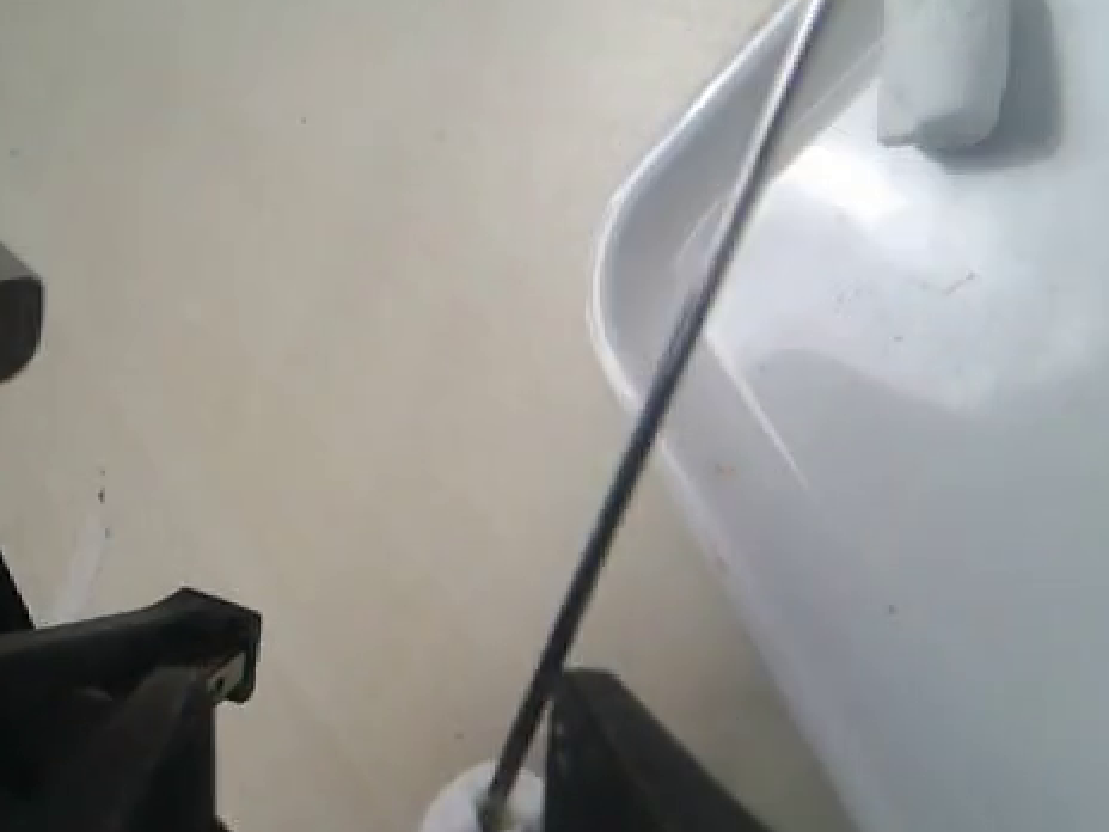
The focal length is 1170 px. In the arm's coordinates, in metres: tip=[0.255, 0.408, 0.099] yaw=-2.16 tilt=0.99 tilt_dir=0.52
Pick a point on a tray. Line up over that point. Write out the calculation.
Tray: at (966, 517)
Going straight down, the gripper lands at: (940, 665)
Gap right in the picture ≈ 0.004 m
Gap up in the picture ≈ 0.023 m
Picture right, in the arm's axes = (cos(yaw), sin(yaw)) = (cos(-2.16), sin(-2.16)) = (-0.556, -0.831)
Picture up, in the arm's axes = (-sin(yaw), cos(yaw)) = (0.831, -0.556)
Move = gap right * picture right + gap up * picture up = 0.004 * (-0.556, -0.831) + 0.023 * (0.831, -0.556) = (0.017, -0.016) m
Goal = tip + move = (0.255, 0.408) + (0.017, -0.016) = (0.272, 0.392) m
Length of the move = sqrt(0.017^2 + (-0.016)^2) = 0.023 m
Lined up before moving (within 0.02 m)? 0.023 >= 0.02, so no
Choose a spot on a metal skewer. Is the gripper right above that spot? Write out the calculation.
Metal skewer: at (653, 407)
Going straight down, the gripper lands at: (940, 665)
Gap right in the picture ≈ -0.049 m
Gap up in the picture ≈ 0.042 m
Picture right, in the arm's axes = (cos(yaw), sin(yaw)) = (cos(-2.16), sin(-2.16)) = (-0.556, -0.831)
Picture up, in the arm's axes = (-sin(yaw), cos(yaw)) = (0.831, -0.556)
Move = gap right * picture right + gap up * picture up = -0.049 * (-0.556, -0.831) + 0.042 * (0.831, -0.556) = (0.062, 0.017) m
Goal = tip + move = (0.255, 0.408) + (0.062, 0.017) = (0.317, 0.425) m
Length of the move = sqrt(0.062^2 + 0.017^2) = 0.064 m
Lined up (within 0.02 m)? 0.064 >= 0.02, so no
